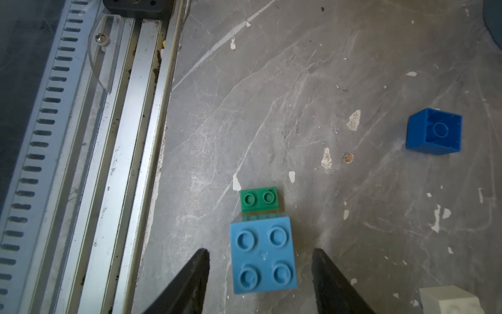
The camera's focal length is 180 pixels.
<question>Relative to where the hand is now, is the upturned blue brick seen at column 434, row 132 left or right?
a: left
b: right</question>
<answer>b: right</answer>
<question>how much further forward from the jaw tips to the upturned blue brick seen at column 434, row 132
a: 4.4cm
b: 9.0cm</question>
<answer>b: 9.0cm</answer>
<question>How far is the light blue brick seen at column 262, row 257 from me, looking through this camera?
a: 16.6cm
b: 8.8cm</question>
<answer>b: 8.8cm</answer>
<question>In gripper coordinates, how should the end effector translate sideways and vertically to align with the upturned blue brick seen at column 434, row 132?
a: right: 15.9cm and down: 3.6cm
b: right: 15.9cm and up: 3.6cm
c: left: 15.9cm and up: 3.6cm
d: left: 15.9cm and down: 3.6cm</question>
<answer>b: right: 15.9cm and up: 3.6cm</answer>
